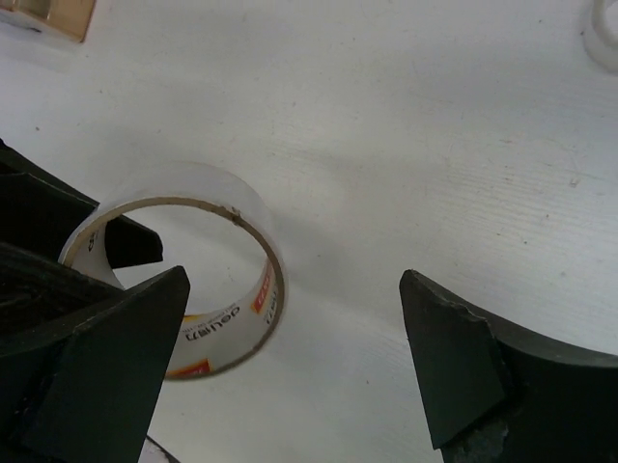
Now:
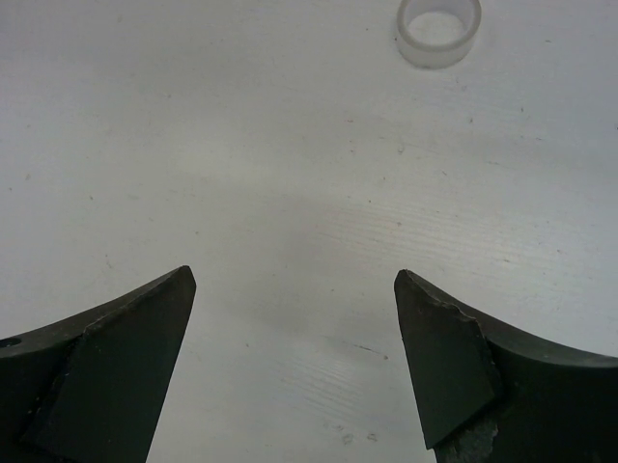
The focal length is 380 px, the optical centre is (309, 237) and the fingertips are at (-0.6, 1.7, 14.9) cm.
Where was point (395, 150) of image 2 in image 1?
[566, 182]
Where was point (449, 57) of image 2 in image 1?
out of view
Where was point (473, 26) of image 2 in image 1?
out of view
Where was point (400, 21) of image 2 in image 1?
[597, 12]
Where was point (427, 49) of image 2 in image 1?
out of view
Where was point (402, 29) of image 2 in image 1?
[599, 23]
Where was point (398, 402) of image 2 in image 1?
out of view
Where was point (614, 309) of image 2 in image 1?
out of view
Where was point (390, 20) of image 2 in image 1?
[580, 8]
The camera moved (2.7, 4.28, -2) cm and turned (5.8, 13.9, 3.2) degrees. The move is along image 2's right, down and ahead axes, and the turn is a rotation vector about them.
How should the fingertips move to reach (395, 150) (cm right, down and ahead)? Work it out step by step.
Match in image 1: (566, 182)
Lens distortion: small
With the camera's turn undone = (566, 182) rotated by (-5.8, -13.9, -3.2) degrees = (445, 215)
Shift in y = 215 - 150 = 65 px
Pixels from centre = 215 - 237 = -22 px
Depth = (focal length * move down - pixels from centre * move ahead) / shift = (380 * 4.28 - (-22) * (-2)) / 65 = (1626.4 - 44) / 65 = 1582.4 / 65 = 24.3 cm
Right of the camera = (x - centre x) * depth / focal length = (395 - 309) * 24.3 / 380 = 5.5 cm
Down from the camera = (y - centre y) * depth / focal length = (150 - 237) * 24.3 / 380 = -5.6 cm
From the fingertips = (right, down, depth) - fingertips = (5.5, -5.6, 24.3) - (-0.6, 1.7, 14.9) = (6.1, -7.3, 9.4) cm
Is that point where the fingertips would close? no
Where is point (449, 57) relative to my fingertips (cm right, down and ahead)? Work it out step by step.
Match in image 1: out of view, so can't triangulate
Depth ≈ 23.8 cm
Right of the camera ≈ 8.9 cm
Down from the camera ≈ -11.4 cm
From the fingertips = (right, down, depth) - fingertips = (8.9, -11.4, 23.8) - (-0.6, 1.7, 14.9) = (9.5, -13.1, 8.9) cm
Is that point where the fingertips would close? no
